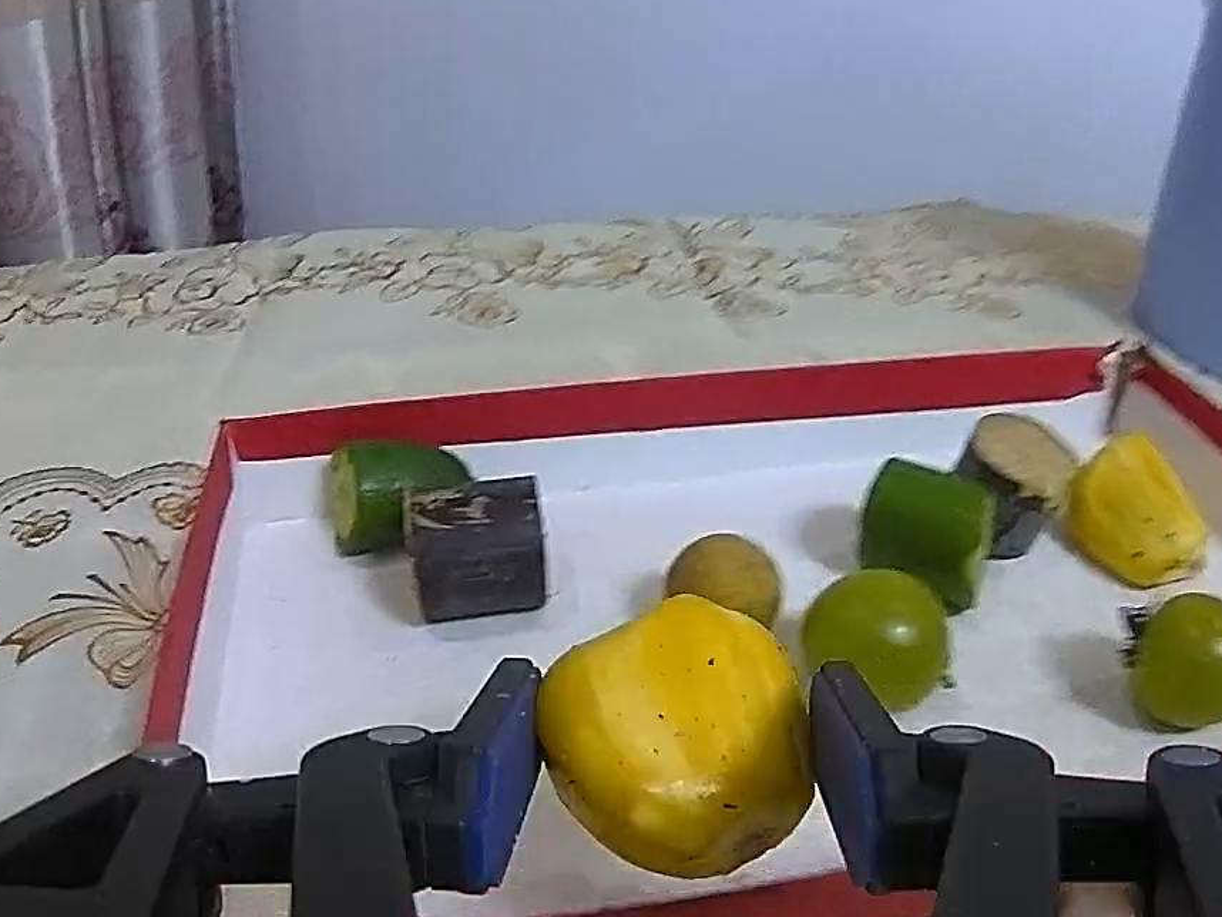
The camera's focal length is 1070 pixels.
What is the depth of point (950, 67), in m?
1.02
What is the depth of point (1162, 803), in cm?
8.4
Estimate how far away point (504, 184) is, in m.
1.17
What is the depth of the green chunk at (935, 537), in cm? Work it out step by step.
Actual size ≈ 3.5 cm
Edges: (862, 516), (987, 553)
Size in pixels = sqrt((987 - 862)^2 + (553 - 516)^2) = 130 px
Depth = focal length * actual size / size in pixels = 1070 * 3.5 / 130 = 28.8 cm
